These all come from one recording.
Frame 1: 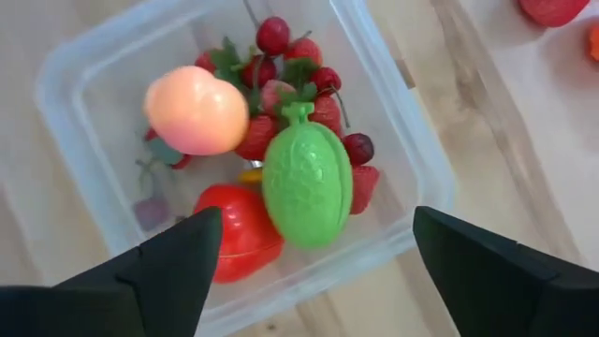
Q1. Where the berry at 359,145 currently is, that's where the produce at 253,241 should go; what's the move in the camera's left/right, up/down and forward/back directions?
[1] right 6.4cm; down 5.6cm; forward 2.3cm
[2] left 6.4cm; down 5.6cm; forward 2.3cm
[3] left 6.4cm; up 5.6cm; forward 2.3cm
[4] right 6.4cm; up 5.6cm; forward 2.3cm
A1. 4

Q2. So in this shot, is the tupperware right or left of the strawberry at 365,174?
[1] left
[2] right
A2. 1

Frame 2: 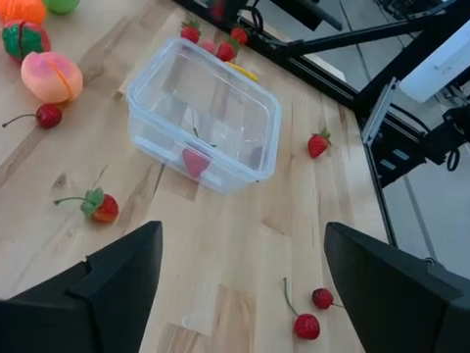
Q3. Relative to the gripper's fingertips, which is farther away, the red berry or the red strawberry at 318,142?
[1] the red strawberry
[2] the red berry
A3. 1

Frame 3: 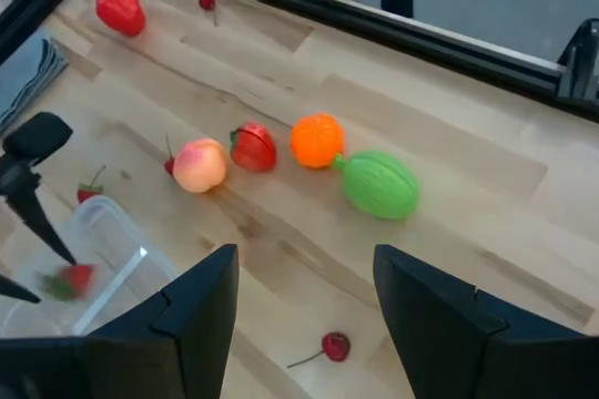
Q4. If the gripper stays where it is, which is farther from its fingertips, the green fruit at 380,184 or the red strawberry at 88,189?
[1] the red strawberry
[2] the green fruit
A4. 1

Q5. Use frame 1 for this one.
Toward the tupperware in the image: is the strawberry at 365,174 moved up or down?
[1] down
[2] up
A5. 2

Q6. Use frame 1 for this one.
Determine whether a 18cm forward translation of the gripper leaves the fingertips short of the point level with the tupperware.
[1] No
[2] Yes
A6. 1

